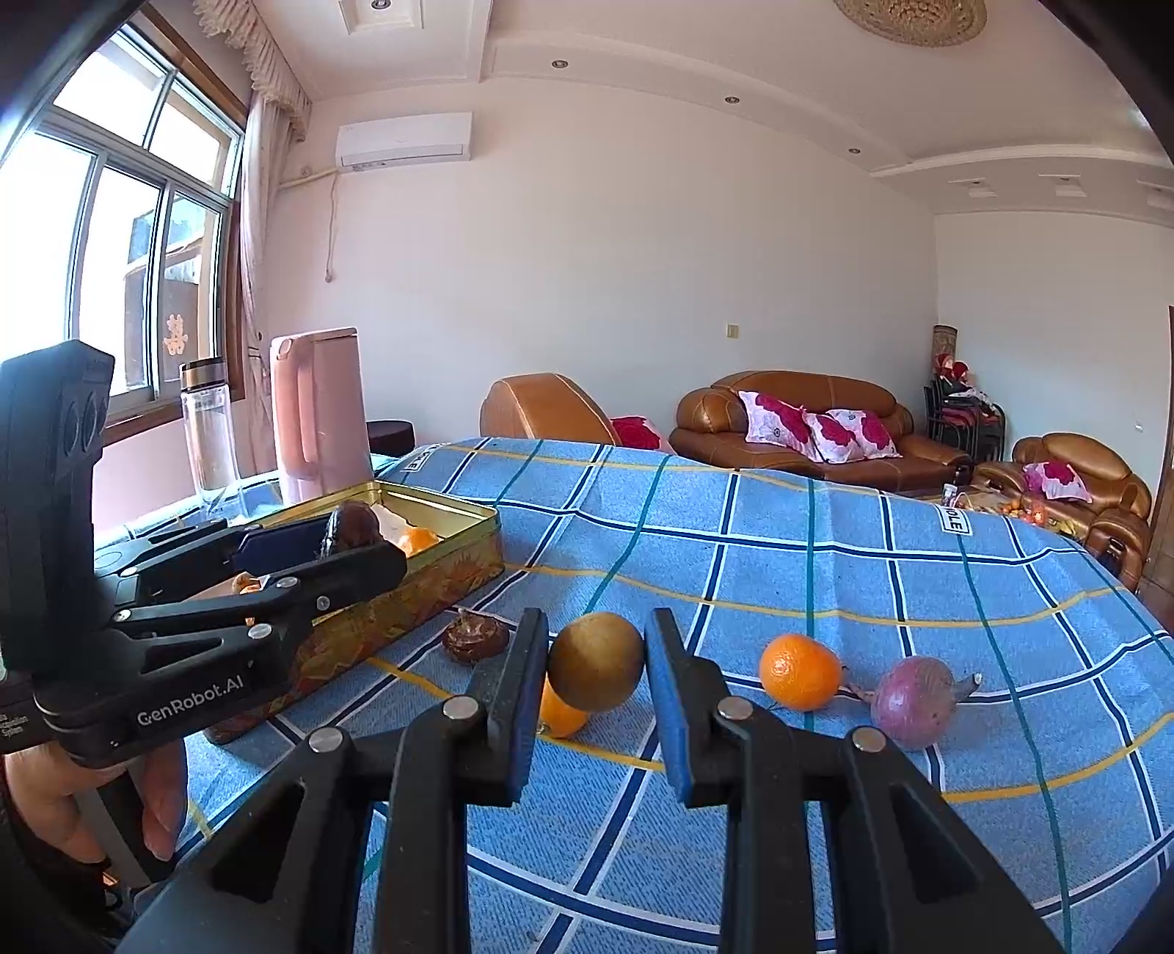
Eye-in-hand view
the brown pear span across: 25 millimetres
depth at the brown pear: 110 millimetres
